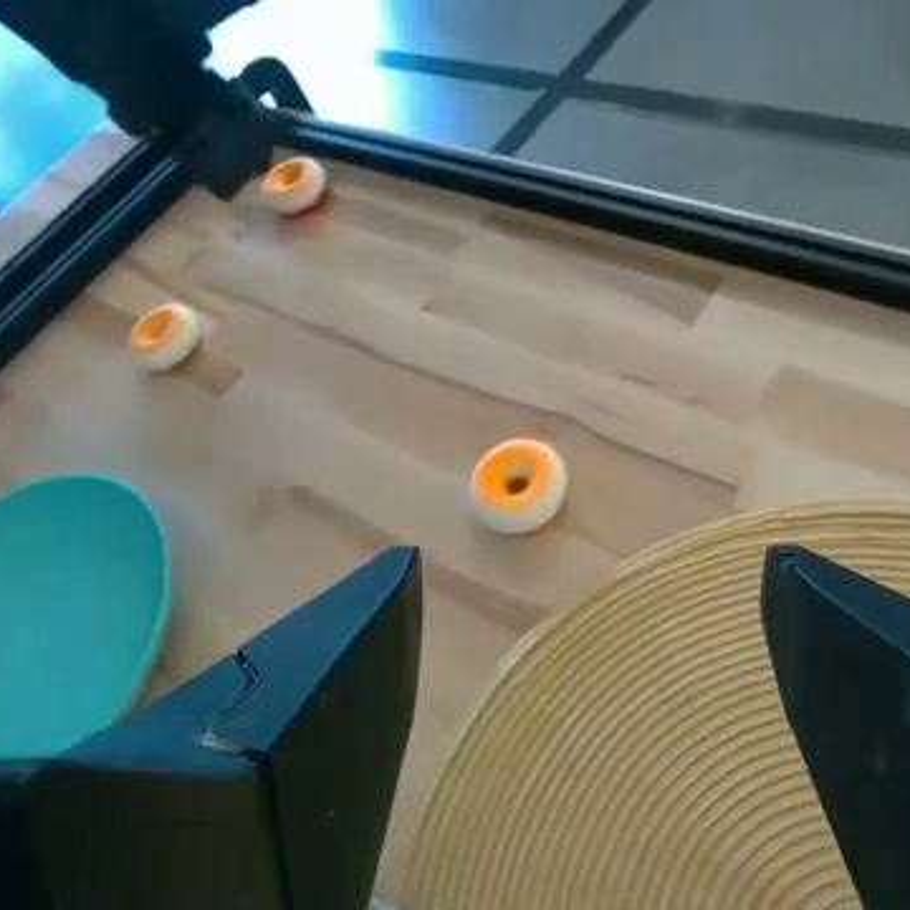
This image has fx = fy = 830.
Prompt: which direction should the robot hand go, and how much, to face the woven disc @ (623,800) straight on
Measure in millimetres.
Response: right 25 mm, down 186 mm

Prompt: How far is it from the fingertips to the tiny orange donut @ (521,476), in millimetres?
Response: 296 mm

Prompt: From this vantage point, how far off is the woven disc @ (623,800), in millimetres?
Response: 323 mm

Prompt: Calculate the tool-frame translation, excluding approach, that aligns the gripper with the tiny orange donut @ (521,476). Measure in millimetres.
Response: left 16 mm, down 98 mm

